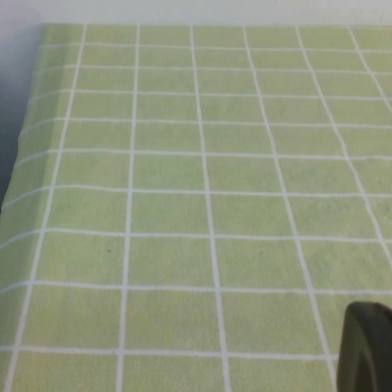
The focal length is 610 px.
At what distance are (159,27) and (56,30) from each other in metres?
0.094

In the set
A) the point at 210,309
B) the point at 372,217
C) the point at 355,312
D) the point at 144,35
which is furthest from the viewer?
the point at 144,35

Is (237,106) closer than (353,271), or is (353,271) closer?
(353,271)

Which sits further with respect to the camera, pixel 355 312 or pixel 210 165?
pixel 210 165

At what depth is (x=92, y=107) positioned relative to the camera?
454mm

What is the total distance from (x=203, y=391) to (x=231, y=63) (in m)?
0.312

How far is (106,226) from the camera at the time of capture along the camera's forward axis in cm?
36.8

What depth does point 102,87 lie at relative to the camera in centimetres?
47.5

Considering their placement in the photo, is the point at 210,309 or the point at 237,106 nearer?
the point at 210,309

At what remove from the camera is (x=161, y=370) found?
28.9 centimetres

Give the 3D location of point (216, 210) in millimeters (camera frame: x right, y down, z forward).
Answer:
(13, 9, 391)

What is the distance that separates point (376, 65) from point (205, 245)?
261 mm

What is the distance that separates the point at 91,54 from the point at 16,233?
213 millimetres

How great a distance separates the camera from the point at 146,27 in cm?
56.0

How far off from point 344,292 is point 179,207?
0.112 m

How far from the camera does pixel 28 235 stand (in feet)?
1.166

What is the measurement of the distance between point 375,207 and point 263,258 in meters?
0.093

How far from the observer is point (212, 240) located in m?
0.367

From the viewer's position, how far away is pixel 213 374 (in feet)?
0.951

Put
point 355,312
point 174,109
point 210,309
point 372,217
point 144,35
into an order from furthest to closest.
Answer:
point 144,35 > point 174,109 > point 372,217 > point 210,309 > point 355,312

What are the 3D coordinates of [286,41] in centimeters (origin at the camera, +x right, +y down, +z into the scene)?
(8.1, -13.9, 55.4)

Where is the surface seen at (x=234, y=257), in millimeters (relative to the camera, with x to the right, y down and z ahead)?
(23, 36, 359)

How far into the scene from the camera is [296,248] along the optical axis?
36.8 cm
